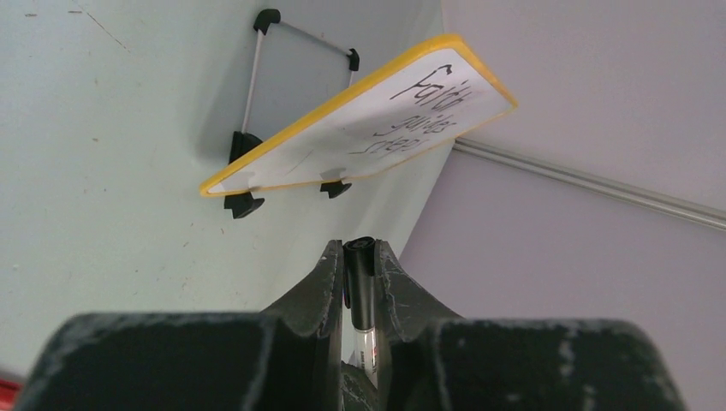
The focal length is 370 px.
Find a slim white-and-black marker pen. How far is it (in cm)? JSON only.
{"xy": [359, 248], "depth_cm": 13.0}
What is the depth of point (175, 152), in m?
0.273
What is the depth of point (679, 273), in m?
0.727
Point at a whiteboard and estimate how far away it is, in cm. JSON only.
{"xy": [434, 93], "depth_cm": 24.5}
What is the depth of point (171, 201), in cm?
28.4
